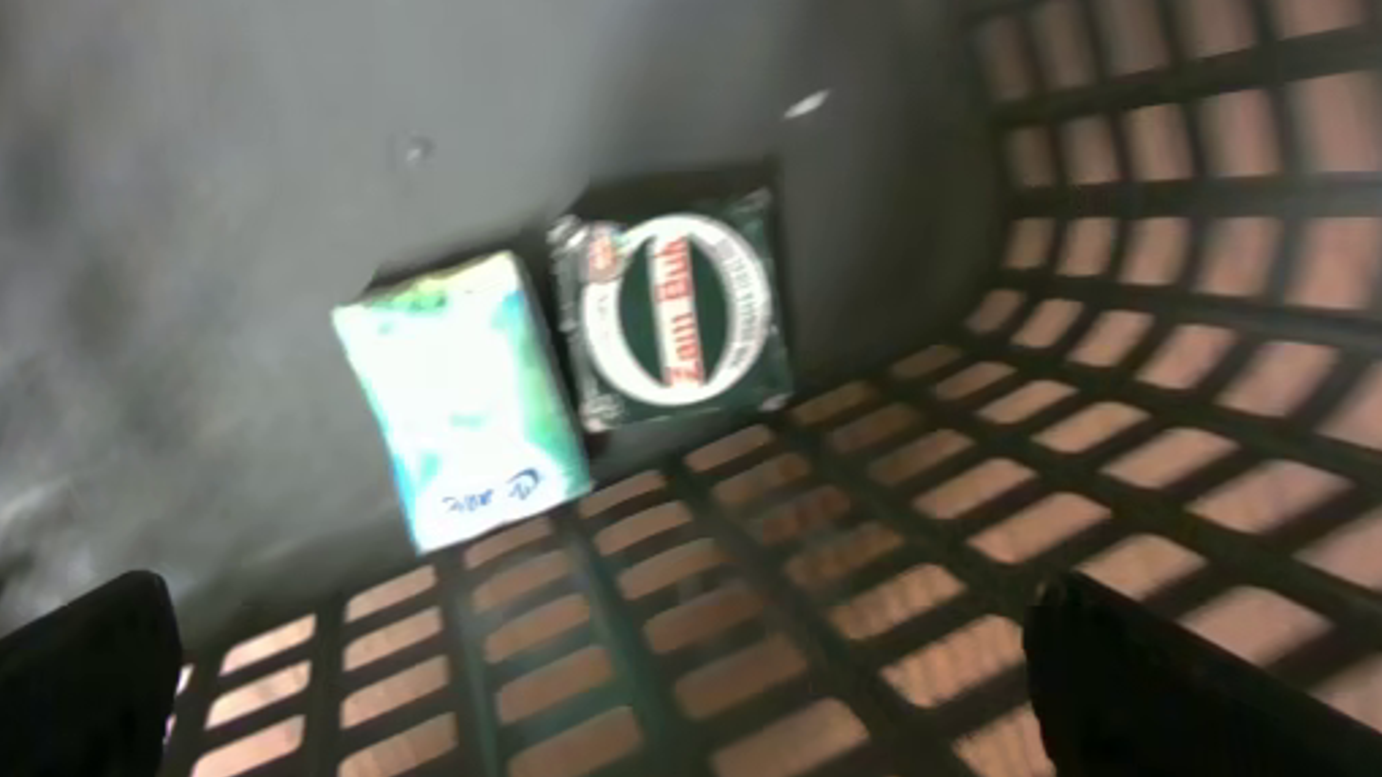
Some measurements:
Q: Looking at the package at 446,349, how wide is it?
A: 2.0 in
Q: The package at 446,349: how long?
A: 2.9 in
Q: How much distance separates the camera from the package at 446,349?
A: 9.5 in
